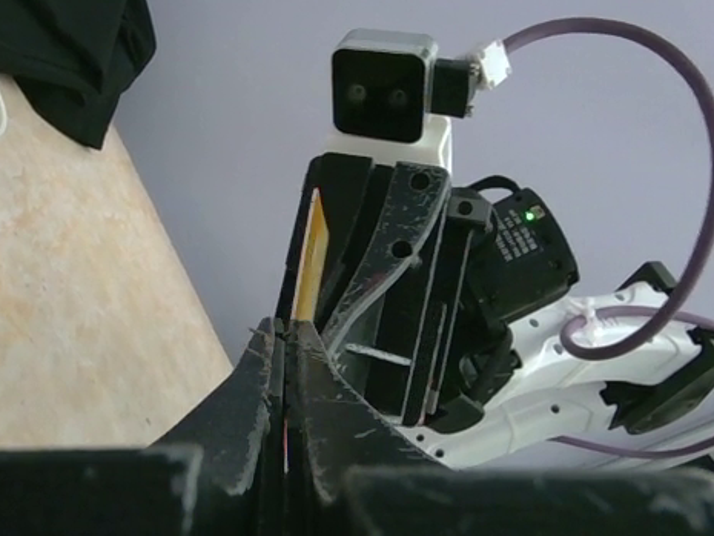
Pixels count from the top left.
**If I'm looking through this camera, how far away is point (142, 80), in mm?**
The estimated depth of point (142, 80) from the camera is 821 millimetres.

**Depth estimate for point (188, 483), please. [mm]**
Looking through the camera, point (188, 483) is about 32 millimetres away.

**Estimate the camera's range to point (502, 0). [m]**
From the lens, point (502, 0) is about 0.81 metres away.

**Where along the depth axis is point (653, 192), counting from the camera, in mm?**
In this image, the depth of point (653, 192) is roughly 845 millimetres.

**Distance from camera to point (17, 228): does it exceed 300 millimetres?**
Yes.

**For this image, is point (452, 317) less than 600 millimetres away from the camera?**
Yes.

